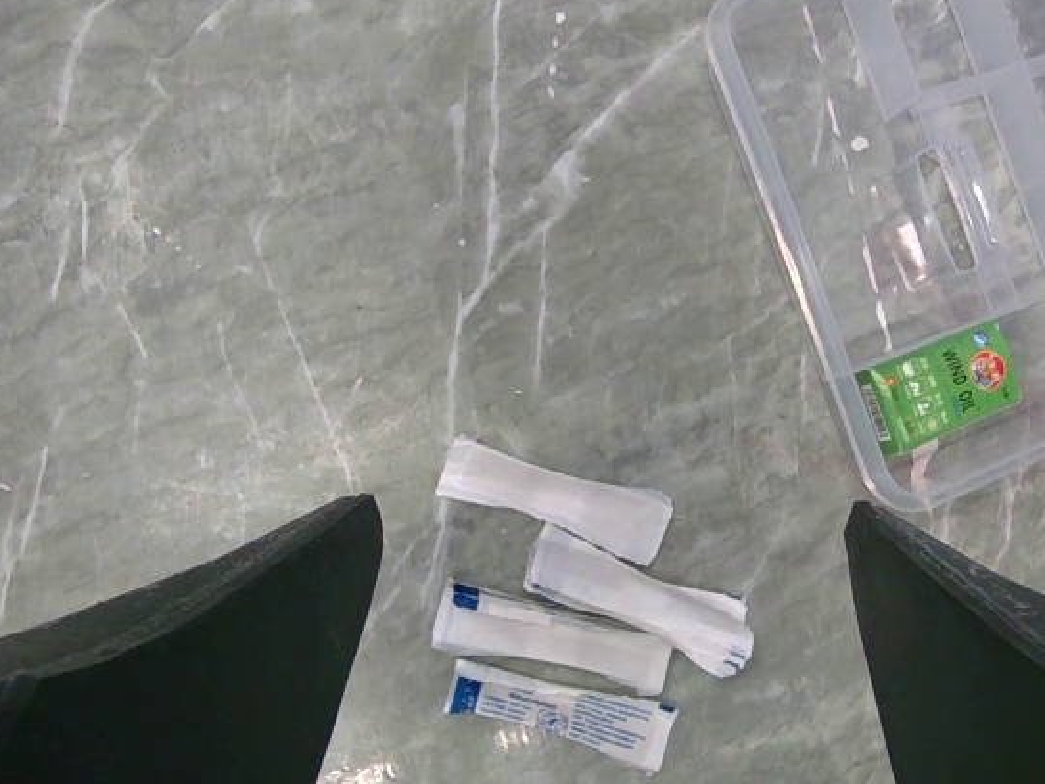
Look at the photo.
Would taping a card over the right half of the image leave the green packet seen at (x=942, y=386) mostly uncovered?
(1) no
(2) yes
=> 1
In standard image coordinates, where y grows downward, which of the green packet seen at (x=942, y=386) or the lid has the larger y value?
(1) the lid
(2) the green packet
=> 2
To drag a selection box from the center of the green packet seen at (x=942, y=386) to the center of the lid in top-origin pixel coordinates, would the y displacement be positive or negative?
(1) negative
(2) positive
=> 1
